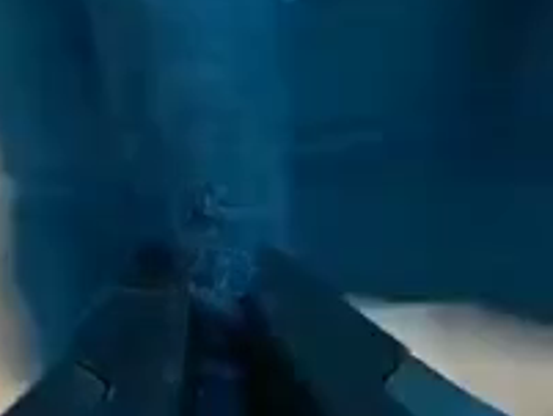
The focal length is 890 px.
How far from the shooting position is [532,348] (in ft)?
0.590

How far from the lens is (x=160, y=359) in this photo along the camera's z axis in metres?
0.074

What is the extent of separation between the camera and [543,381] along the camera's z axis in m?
0.180

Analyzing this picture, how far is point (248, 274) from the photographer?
0.096 m

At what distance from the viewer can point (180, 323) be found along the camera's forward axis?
0.081m

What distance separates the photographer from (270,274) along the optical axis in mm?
96

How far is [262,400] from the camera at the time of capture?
8.5cm
